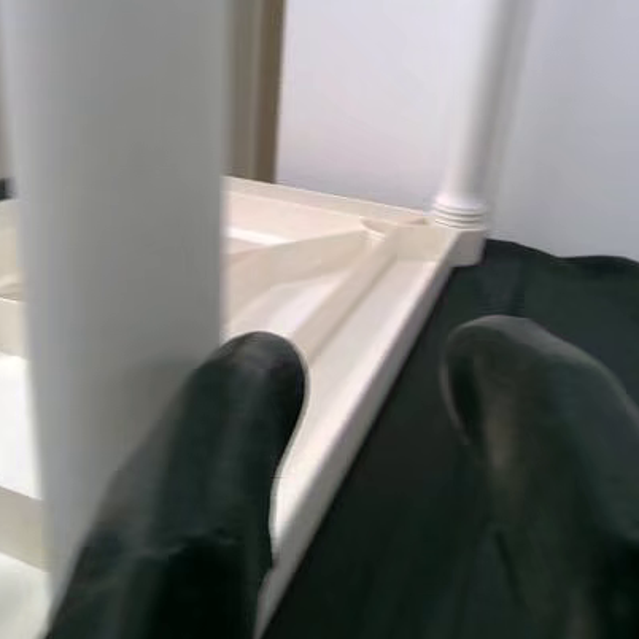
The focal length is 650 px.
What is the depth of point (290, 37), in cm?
63.2
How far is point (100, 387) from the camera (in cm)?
9.9
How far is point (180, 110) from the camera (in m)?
0.094
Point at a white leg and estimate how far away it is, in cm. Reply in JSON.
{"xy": [118, 5], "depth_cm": 8.6}
